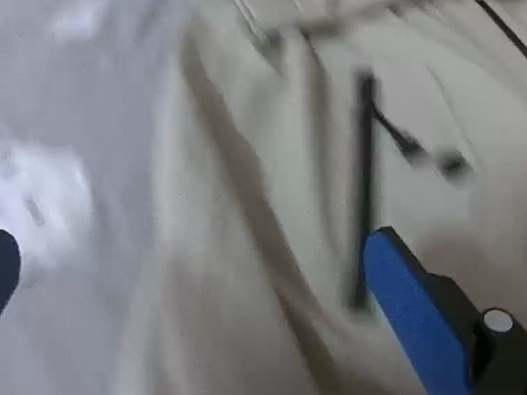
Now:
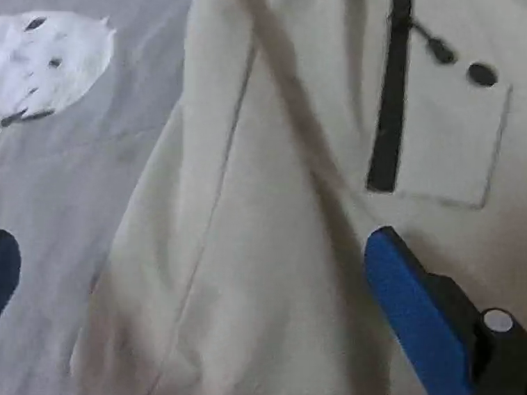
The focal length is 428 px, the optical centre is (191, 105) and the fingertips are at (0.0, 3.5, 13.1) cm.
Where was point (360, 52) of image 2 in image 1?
[327, 160]
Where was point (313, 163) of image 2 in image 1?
[288, 295]
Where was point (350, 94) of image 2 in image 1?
[320, 212]
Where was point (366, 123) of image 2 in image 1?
[336, 237]
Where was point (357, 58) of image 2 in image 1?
[323, 168]
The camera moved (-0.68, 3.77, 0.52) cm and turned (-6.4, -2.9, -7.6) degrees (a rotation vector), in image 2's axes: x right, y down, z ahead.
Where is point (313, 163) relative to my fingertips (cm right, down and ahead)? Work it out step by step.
In image 1: (288, 295)
Lens distortion: too large to triangulate
Depth by eye ≈ 14.0 cm
Right of the camera ≈ 4.2 cm
Down from the camera ≈ 1.9 cm
From the fingertips = (right, down, depth) - fingertips = (4.2, 1.9, 14.0) - (0.0, 3.5, 13.1) = (4.2, -1.6, 0.9) cm
Between the fingers? maybe
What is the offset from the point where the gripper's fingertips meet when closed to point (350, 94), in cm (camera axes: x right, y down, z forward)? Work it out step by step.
In image 1: (320, 212)
Lens distortion: too large to triangulate
Depth by eye ≈ 16.1 cm
Right of the camera ≈ 6.3 cm
Down from the camera ≈ -0.5 cm
From the fingertips = (right, down, depth) - fingertips = (6.3, -0.5, 16.1) - (0.0, 3.5, 13.1) = (6.3, -4.0, 3.0) cm
Between the fingers? no
